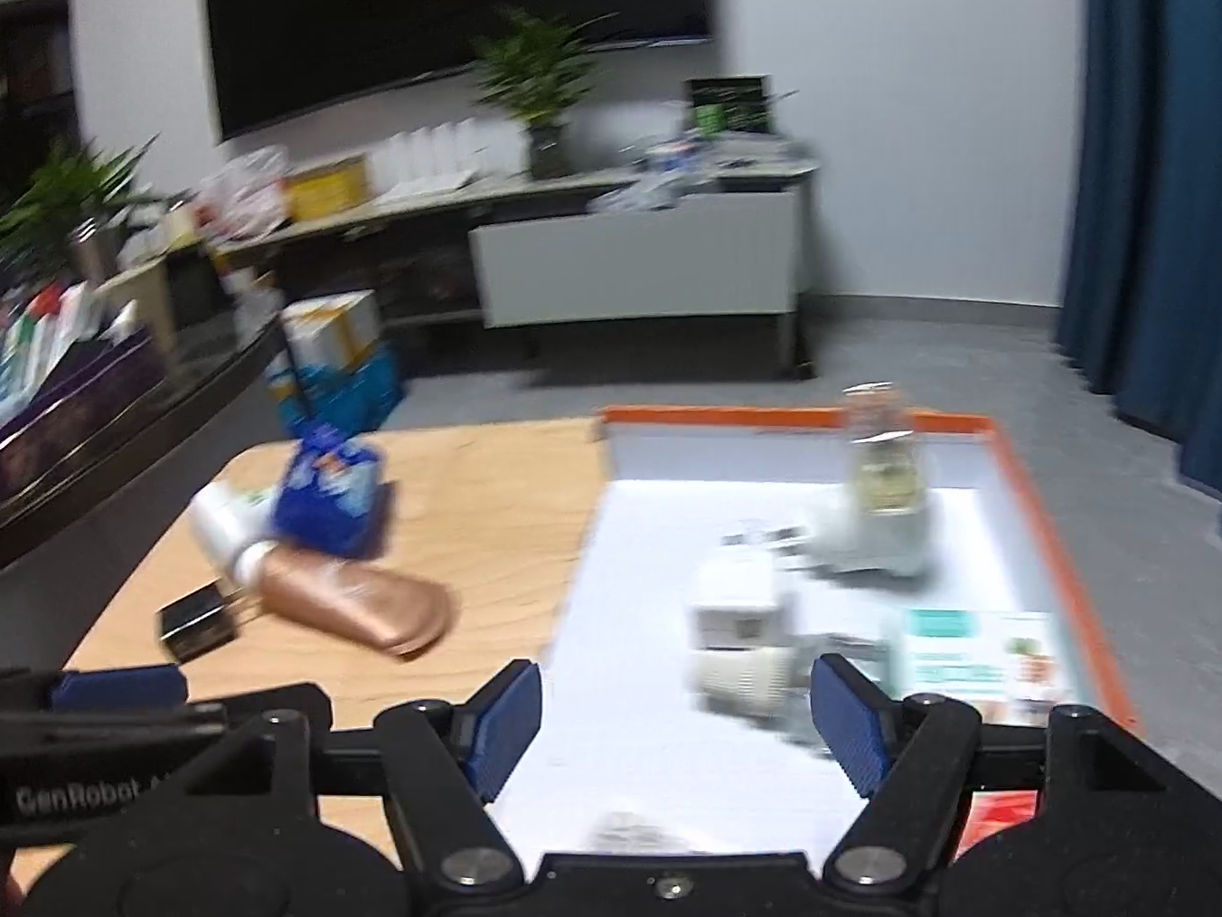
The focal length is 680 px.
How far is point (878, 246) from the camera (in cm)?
161.8
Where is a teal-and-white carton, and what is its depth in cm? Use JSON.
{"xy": [969, 653], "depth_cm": 24.2}
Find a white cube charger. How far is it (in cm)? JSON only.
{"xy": [734, 612], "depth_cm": 28.3}
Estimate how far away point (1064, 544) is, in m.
0.931
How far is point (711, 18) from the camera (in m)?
1.251
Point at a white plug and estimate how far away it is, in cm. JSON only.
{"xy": [869, 540], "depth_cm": 30.0}
